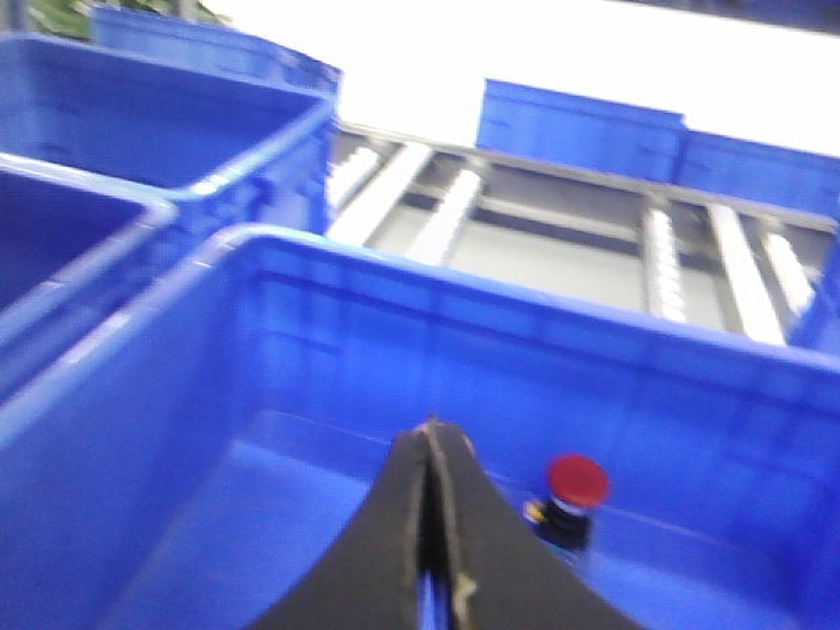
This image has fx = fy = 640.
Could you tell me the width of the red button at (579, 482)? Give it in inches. about 1.4 in
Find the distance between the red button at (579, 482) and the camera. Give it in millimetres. about 379 mm
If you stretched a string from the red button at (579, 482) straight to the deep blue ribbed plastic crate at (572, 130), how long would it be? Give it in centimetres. about 88.1 cm
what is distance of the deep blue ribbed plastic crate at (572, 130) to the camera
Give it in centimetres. about 114.1 cm
